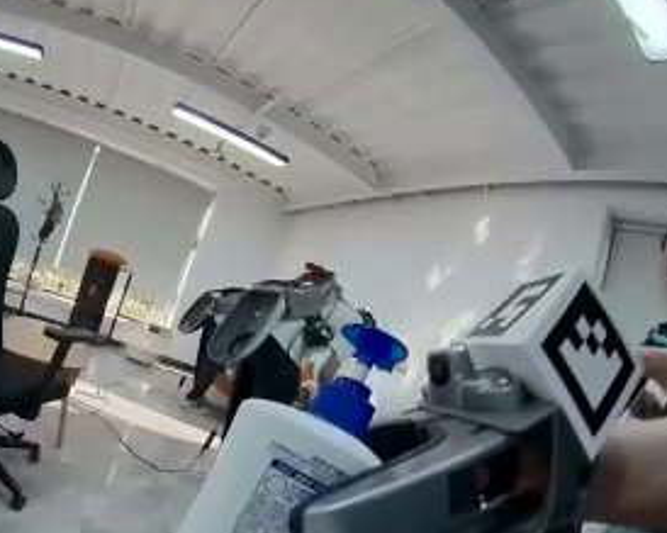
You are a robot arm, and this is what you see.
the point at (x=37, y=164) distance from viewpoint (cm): 374
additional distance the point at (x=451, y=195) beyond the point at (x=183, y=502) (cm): 214
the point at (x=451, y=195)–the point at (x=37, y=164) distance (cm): 457
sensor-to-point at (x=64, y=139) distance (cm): 398
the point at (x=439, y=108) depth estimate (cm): 294
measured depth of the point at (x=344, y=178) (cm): 450
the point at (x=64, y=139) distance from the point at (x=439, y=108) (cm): 416
